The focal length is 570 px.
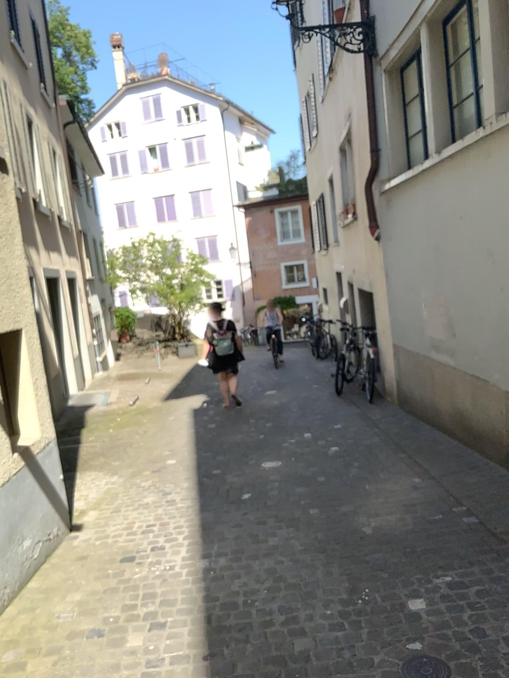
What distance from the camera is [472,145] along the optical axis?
13.9ft

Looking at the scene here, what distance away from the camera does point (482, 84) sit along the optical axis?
13.4 feet

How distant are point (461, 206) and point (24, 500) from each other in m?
3.78

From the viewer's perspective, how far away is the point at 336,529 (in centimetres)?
363

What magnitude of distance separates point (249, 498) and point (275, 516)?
1.61 feet

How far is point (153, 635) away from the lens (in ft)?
8.77

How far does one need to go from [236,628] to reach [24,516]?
5.06 feet

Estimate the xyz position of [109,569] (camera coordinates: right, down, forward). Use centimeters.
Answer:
(-88, 139, 341)

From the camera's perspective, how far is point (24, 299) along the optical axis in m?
3.84

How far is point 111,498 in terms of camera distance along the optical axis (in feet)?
15.6

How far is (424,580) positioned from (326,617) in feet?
1.89

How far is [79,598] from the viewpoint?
3092mm

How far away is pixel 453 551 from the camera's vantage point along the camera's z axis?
3182mm

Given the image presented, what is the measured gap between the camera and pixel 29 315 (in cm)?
391

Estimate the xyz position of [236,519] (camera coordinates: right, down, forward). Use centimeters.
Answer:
(-14, 128, 400)

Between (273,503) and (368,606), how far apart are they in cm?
158

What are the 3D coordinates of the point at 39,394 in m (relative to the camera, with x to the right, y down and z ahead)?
(-1.56, 0.42, 4.12)
